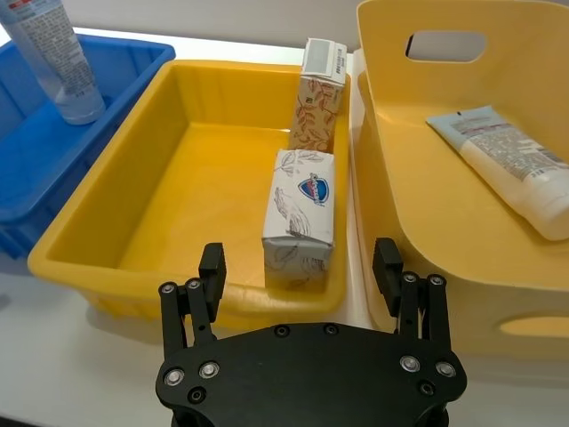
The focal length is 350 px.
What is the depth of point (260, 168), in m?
0.337
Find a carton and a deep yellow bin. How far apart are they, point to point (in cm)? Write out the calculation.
Carton: at (323, 75), depth ≈ 26.0 cm
Deep yellow bin: at (179, 182), depth ≈ 32.4 cm
Difference in the image plane ≈ 14.7 cm
Depth difference = 32.4 - 26.0 = 6.4 cm
Distance = sqrt(difference in the image plane^2 + depth difference^2) = sqrt(14.7^2 + 6.4^2) = 16.0 cm
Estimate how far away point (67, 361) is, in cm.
23.2
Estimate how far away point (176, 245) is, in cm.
28.2
